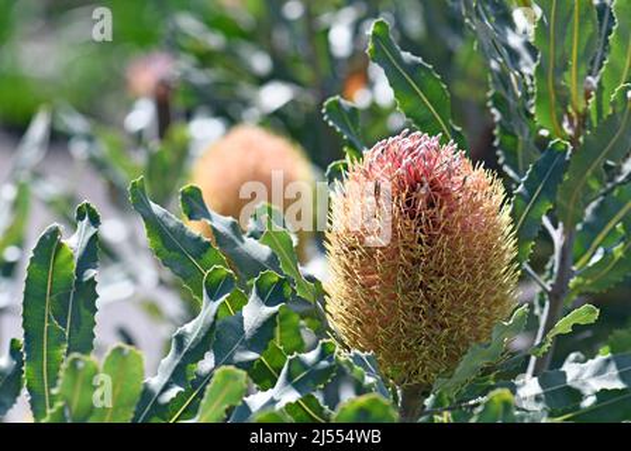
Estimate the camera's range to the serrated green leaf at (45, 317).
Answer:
78.6 centimeters.
